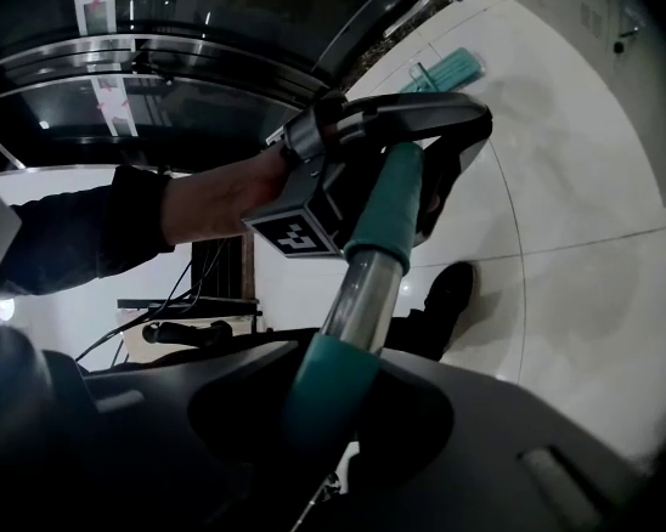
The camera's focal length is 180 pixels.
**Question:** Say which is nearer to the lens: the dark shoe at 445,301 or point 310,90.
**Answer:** the dark shoe at 445,301

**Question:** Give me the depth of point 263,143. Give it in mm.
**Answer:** 1309 millimeters

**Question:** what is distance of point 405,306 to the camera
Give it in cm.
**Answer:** 56.9 centimeters

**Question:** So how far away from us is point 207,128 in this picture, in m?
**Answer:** 0.995 meters

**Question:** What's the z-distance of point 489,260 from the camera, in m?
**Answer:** 0.385 meters

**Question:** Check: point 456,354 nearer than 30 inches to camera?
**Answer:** yes

